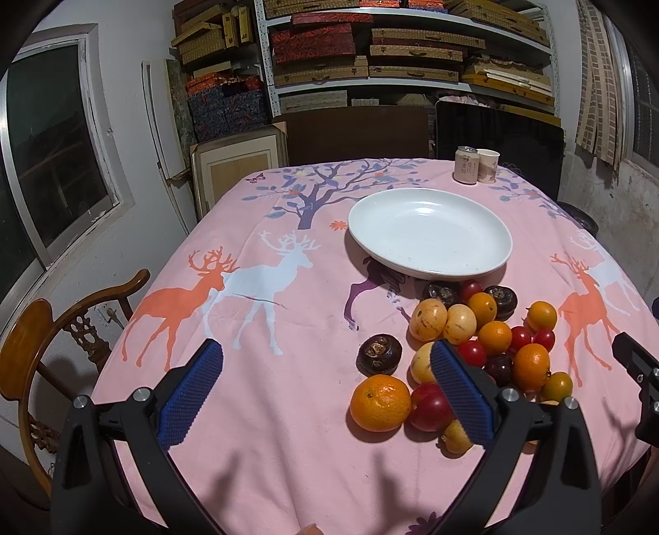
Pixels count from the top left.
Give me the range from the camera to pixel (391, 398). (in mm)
Pixel (391, 398) sits about 159 millimeters away.
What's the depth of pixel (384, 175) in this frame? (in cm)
About 60.7 centimeters from the camera.
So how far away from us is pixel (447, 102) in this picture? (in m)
I'd say 1.022 meters.
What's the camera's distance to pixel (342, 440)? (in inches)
Roughly 6.7 inches.
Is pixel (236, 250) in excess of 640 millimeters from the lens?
No
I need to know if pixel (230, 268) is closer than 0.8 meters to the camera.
Yes
